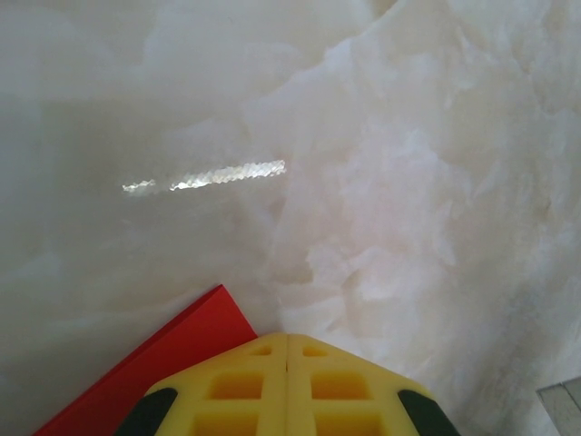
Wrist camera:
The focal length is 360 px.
The camera is separated from the spot at [507, 335] by 17.2 centimetres.
Relative to the camera, the spot at [440, 91] sits at a depth of 11.6 centimetres.
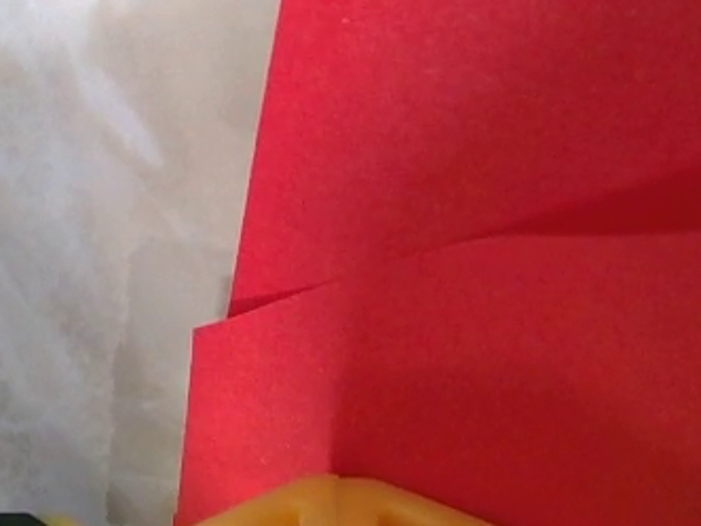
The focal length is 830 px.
The camera is separated from the spot at [60, 108] by 11.0 centimetres.
Relative to the camera, the spot at [321, 104] sits at a depth of 7.6 centimetres.
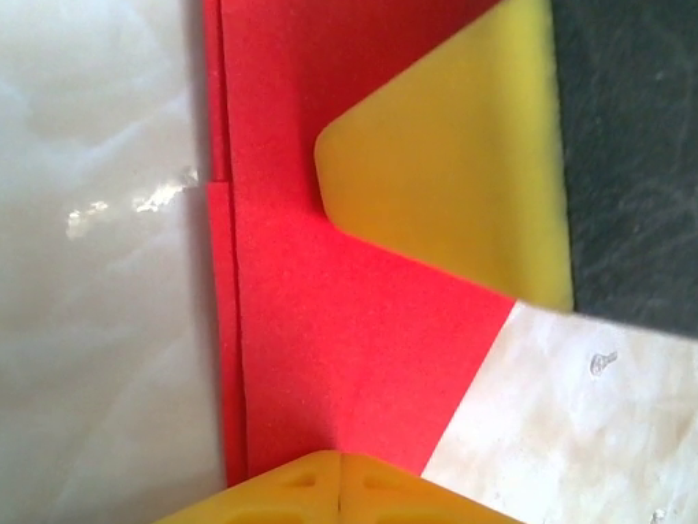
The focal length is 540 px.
The camera is separated from the spot at [675, 460] by 18.1 centimetres.
Relative to the camera, the spot at [117, 205] sits at a depth of 7.1 centimetres.
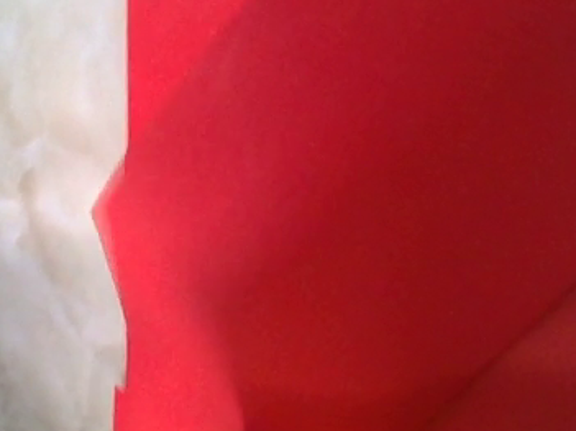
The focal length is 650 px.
The camera is separated from the spot at [358, 131] by 6.7 centimetres.
Relative to the camera, the spot at [458, 274] sits at a depth of 6.4 centimetres.
